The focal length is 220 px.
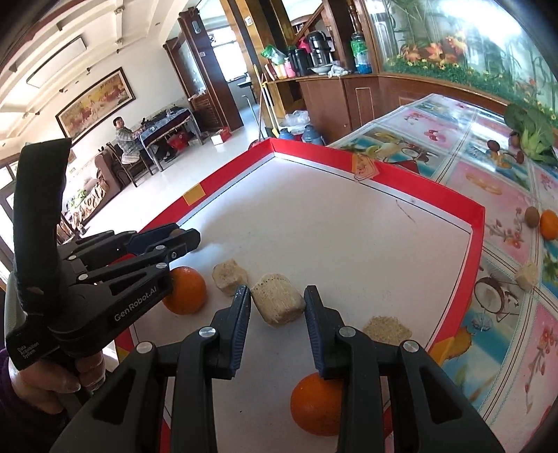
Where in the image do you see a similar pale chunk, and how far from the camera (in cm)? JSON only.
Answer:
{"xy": [229, 278], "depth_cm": 13.9}

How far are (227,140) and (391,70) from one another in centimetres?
247.4

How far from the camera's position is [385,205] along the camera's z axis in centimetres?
16.7

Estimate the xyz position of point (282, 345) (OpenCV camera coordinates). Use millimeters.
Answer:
(3, 64, 114)

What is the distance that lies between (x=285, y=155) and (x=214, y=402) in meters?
0.264

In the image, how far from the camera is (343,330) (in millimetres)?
77

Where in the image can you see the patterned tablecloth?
(488,188)

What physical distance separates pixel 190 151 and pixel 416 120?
11.521ft

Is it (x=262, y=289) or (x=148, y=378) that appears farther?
(x=262, y=289)

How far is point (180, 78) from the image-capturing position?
125.96 inches

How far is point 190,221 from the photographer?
228 mm

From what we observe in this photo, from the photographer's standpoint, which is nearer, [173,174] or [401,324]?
[401,324]

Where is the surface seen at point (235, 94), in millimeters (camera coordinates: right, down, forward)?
(-772, -2618, 3323)

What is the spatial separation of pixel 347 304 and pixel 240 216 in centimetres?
12.9

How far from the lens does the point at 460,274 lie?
0.345ft

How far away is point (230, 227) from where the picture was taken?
0.200 meters

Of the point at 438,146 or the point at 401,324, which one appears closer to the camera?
the point at 401,324

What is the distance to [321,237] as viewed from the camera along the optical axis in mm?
163

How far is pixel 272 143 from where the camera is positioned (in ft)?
0.853
